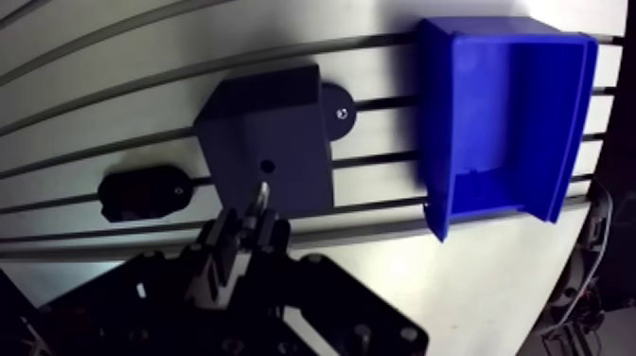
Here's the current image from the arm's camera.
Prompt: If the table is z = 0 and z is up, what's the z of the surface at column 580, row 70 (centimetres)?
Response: 6.4 cm

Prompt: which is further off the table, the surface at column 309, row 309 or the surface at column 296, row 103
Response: the surface at column 309, row 309

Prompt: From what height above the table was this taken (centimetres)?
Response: 25.4 cm

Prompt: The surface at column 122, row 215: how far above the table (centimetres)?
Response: 2.7 cm

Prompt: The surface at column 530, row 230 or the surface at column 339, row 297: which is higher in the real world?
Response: the surface at column 339, row 297

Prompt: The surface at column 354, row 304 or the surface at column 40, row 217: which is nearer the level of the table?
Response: the surface at column 40, row 217

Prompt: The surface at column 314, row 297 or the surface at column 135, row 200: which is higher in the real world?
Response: the surface at column 314, row 297

